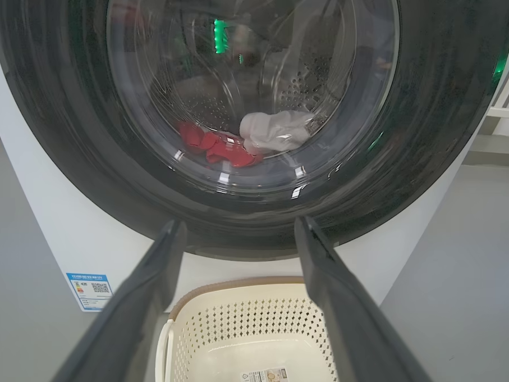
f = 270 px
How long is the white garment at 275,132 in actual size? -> Roughly 0.098m
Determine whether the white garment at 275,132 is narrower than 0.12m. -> Yes
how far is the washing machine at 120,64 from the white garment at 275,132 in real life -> Roughly 0.220m
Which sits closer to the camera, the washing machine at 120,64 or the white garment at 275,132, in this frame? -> The washing machine
